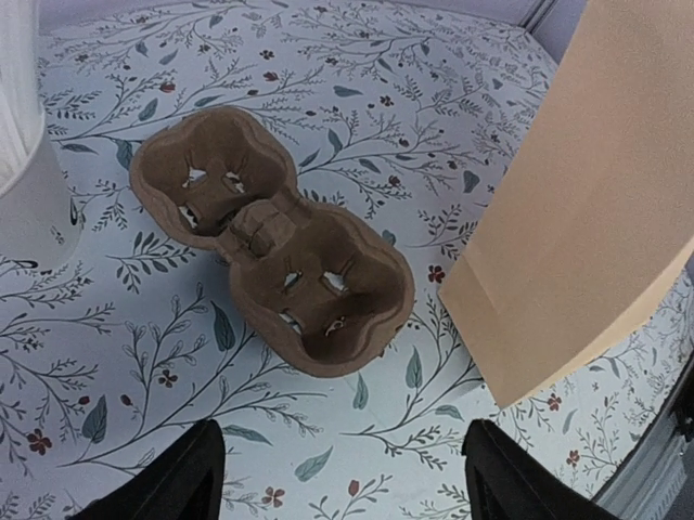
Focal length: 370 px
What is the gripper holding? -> The gripper isn't holding anything.
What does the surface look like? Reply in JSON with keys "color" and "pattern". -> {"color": "white", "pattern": "leafy branches and small flowers"}
What is the depth value of the carrier near (277, 239)? -> Around 22.9 cm.
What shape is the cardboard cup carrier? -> Like a figure eight
which one is more distant pixel (436, 43) or pixel (333, 265) -> Pixel (436, 43), by depth.
Which is at less depth: pixel (271, 50) or pixel (420, 393)? -> Pixel (420, 393) is nearer the lens.
